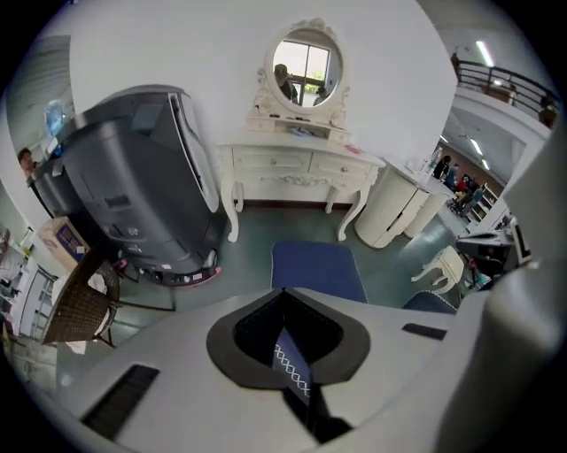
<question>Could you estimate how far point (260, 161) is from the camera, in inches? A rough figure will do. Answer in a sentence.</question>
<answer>The camera is separated from point (260, 161) by 25 in.</answer>
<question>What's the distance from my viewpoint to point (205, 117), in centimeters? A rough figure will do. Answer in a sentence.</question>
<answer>Seen from the camera, point (205, 117) lies at a depth of 71 cm.</answer>
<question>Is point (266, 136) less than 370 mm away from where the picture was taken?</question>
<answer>No.</answer>
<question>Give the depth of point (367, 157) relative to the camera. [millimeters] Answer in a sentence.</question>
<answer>Seen from the camera, point (367, 157) lies at a depth of 676 mm.</answer>
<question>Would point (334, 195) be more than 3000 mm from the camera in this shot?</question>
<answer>No.</answer>
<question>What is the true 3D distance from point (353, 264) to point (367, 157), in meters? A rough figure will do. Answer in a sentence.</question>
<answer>The distance separating point (353, 264) and point (367, 157) is roughly 0.63 m.</answer>
